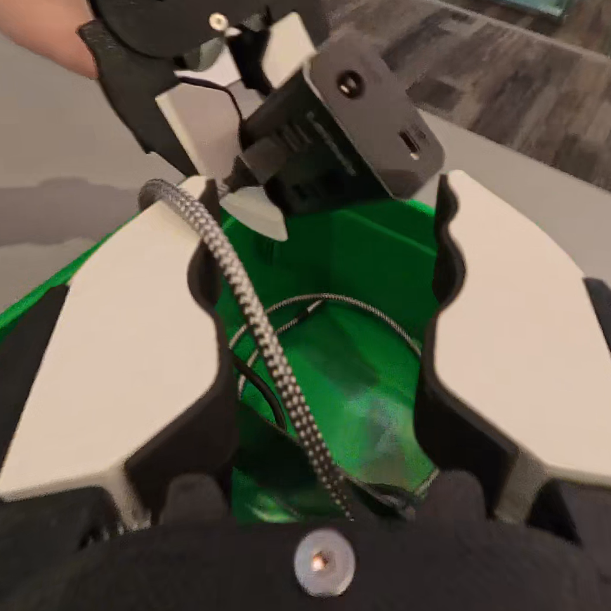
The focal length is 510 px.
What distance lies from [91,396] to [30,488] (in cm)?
1.3

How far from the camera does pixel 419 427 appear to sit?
8.1cm

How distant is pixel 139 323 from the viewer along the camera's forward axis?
8.7cm

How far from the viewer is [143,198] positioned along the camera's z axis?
127 millimetres

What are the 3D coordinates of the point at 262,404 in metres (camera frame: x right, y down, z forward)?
(-0.024, 0.053, 0.321)

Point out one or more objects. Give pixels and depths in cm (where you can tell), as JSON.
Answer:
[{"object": "tilted hub", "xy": [336, 131], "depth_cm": 14.0}, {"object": "braided cable", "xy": [250, 309]}]

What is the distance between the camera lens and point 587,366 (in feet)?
0.251

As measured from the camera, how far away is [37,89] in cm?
49.0

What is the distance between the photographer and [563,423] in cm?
7.0

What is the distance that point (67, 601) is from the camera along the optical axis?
55 mm

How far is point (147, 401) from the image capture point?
76mm

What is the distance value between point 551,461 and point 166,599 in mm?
45

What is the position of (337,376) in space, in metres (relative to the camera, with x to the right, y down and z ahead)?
(0.021, 0.040, 0.336)
